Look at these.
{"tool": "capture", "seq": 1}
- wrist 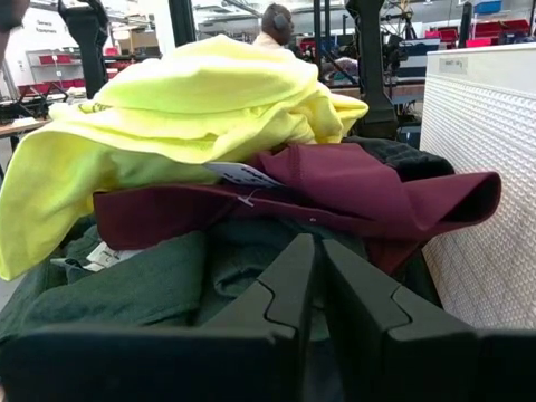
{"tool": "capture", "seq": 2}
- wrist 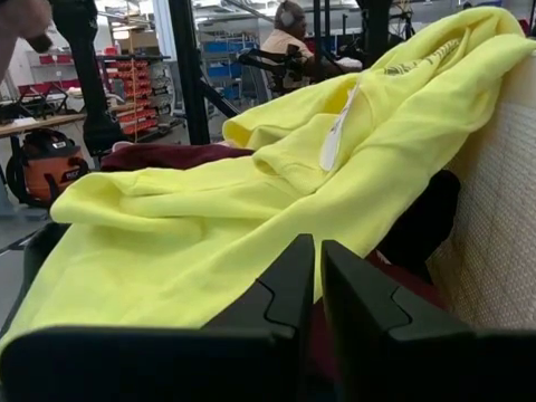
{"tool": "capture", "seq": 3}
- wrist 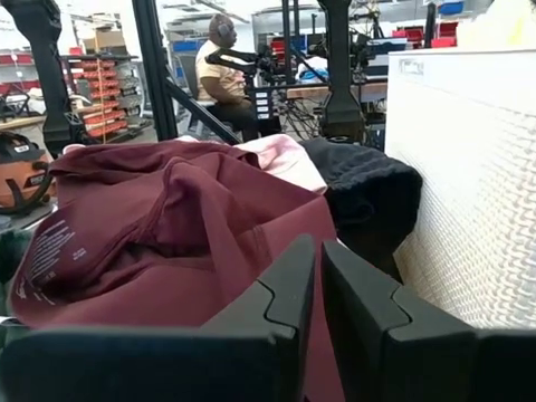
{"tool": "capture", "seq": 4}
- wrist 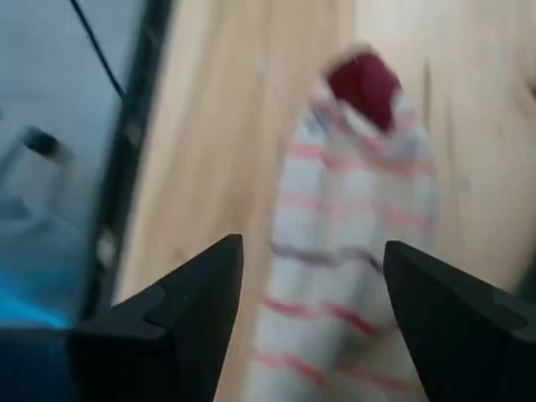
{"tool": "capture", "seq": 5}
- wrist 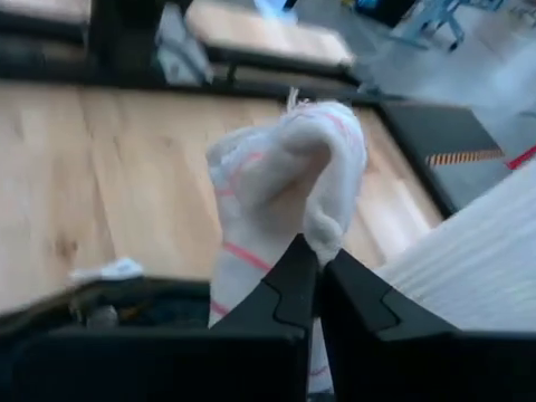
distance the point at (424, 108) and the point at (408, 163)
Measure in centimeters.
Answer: 200.9 centimetres
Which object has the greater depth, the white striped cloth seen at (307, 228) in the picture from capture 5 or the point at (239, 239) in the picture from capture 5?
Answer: The point at (239, 239) in the picture from capture 5
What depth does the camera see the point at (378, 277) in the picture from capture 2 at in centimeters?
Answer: 7.7 centimetres
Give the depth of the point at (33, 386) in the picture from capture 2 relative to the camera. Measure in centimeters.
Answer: 3.6 centimetres
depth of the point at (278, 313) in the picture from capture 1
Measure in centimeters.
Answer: 6.3 centimetres
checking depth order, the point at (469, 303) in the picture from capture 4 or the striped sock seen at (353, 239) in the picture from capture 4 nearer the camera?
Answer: The point at (469, 303) in the picture from capture 4
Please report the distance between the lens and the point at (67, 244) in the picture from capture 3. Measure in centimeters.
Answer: 22.6 centimetres
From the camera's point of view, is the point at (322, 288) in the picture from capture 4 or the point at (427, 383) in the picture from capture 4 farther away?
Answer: The point at (322, 288) in the picture from capture 4
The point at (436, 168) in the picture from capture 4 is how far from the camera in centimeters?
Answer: 15.4 centimetres
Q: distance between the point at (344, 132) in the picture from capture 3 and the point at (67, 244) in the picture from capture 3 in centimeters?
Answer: 61.0 centimetres
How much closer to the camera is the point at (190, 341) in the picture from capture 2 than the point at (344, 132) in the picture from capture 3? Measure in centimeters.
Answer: 70.6 centimetres
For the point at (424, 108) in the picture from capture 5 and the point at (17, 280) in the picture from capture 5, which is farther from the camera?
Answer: The point at (424, 108) in the picture from capture 5
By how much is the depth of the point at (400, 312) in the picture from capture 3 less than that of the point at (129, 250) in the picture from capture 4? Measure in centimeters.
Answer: 9.5 centimetres
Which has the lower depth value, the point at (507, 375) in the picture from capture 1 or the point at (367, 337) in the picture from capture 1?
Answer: The point at (507, 375) in the picture from capture 1
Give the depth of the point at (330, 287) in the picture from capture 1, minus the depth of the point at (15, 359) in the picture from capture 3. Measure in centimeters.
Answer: 5.8 centimetres
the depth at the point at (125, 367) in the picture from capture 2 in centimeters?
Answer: 3.5 centimetres
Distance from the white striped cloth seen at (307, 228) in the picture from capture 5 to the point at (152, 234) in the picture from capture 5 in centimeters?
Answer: 21.8 centimetres
